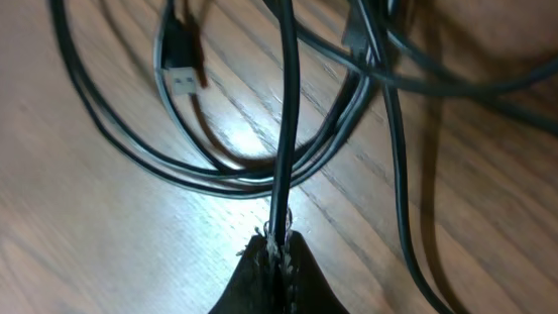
Question: Of the spot at x=420, y=109 and the spot at x=212, y=61, which lies nearer to the camera?
Answer: the spot at x=420, y=109

Question: Please report the distance between the lens and the spot at x=478, y=158. Give it in inches.
Answer: 4.9 in

Question: how far away is the spot at x=148, y=142 from the camera in this shot
Give it in inches.
Answer: 7.2 in

Question: What's the z-distance of the spot at x=211, y=37 from the camera in inches?
Answer: 6.0 in

